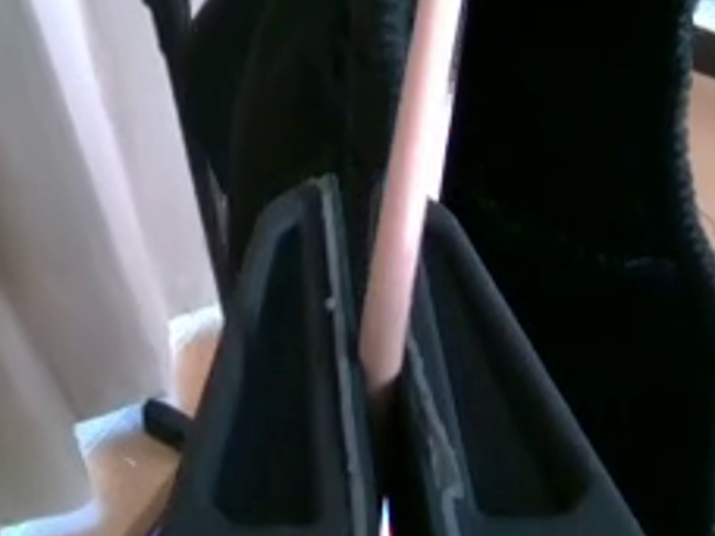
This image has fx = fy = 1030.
Q: How much farther into the scene does the spot at pixel (26, 346) lie than the spot at pixel (45, 67)? In millimetres, please. Roughly is fine.
A: Roughly 288 mm farther from the camera.
Q: Please tell me the depth of the spot at pixel (58, 424) as seen from the camera. In millimetres, please. Roughly is fine.
A: The spot at pixel (58, 424) sits about 1231 mm away.
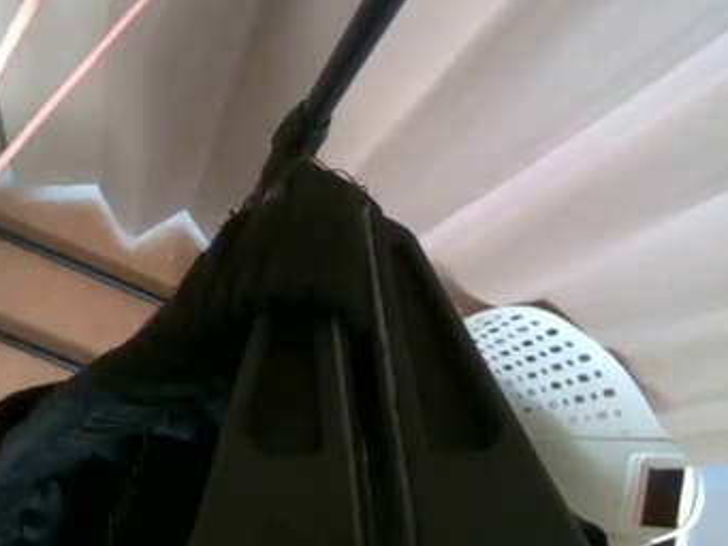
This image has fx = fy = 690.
Q: How much farther into the scene does the spot at pixel (714, 438) lie than the spot at pixel (615, 9)? In millimetres, please. Roughly is fine.
A: Roughly 681 mm farther from the camera.
Q: Please tell me the depth of the spot at pixel (669, 156) as seen from the camera. In millimetres, please. Roughly is fine.
A: The spot at pixel (669, 156) sits about 673 mm away.
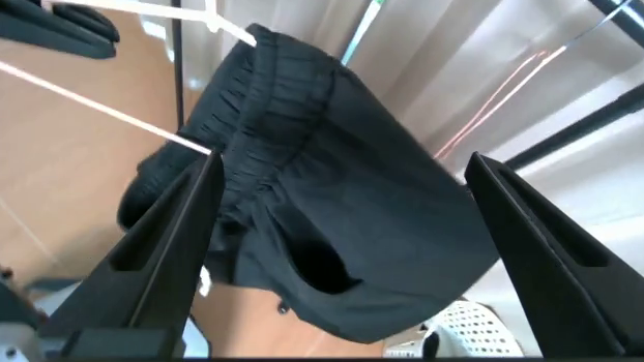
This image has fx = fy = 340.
Q: Please tell me the depth of the spot at pixel (455, 167) as seen from the camera. In millimetres, please. Roughly is fine.
A: The spot at pixel (455, 167) sits about 768 mm away.
